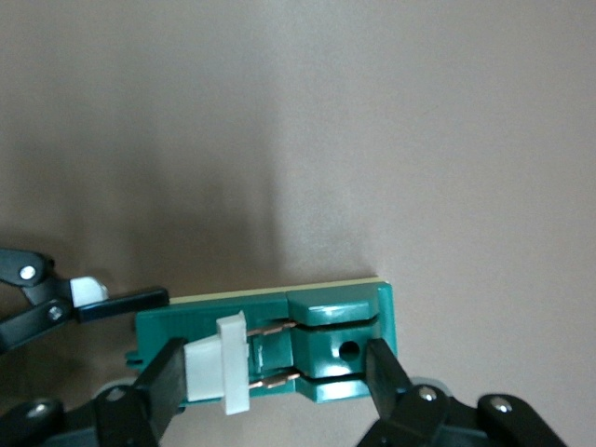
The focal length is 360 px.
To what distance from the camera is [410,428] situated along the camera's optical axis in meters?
0.092

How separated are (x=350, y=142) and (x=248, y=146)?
0.056 m

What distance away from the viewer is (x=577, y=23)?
213 mm

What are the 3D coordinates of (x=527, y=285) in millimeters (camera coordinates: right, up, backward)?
(132, -35, -208)

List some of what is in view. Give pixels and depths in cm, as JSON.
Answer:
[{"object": "load switch", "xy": [335, 349], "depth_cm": 15.0}]

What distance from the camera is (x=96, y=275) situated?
182mm

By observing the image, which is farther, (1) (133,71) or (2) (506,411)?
(1) (133,71)

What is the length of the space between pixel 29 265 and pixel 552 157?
0.269 meters

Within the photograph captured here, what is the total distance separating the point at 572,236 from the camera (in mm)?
212

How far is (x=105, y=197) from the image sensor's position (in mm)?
182

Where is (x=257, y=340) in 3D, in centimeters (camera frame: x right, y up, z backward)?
(-1.9, -5.1, -15.9)

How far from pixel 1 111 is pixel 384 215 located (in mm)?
202

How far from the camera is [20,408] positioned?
103 mm

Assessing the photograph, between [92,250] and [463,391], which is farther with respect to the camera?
[463,391]

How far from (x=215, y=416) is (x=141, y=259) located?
0.300ft

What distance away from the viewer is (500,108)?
0.207m

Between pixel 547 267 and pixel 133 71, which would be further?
pixel 547 267

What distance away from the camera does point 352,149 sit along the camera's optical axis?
0.197 m
